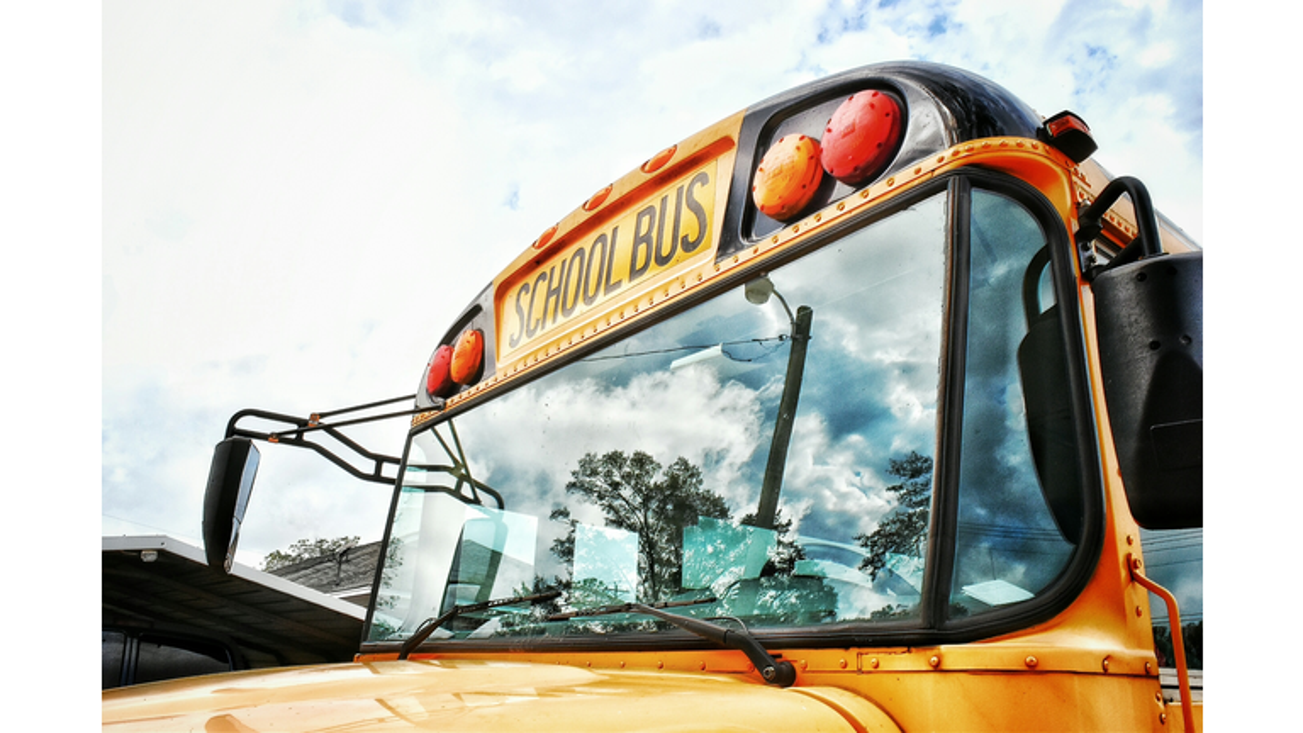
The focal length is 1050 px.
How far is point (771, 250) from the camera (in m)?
2.381
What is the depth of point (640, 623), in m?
2.296
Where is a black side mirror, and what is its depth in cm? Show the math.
Position in the image: (1156, 384)
Edges: (1146, 258), (1166, 526)
Apparent size = sqrt((1166 - 1146)^2 + (526 - 258)^2) = 269 px
True size: about 44.9 cm
Distance = focal length * true size / apparent size = 1050 * 44.9 / 269 = 175.3 cm
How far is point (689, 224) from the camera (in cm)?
264.6
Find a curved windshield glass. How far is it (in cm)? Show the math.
Position in the image: (699, 460)
Edges: (379, 593), (939, 363)
Apparent size = sqrt((939 - 379)^2 + (593 - 363)^2) = 605 px
True size: about 133.7 cm
Distance = focal length * true size / apparent size = 1050 * 133.7 / 605 = 232.0 cm
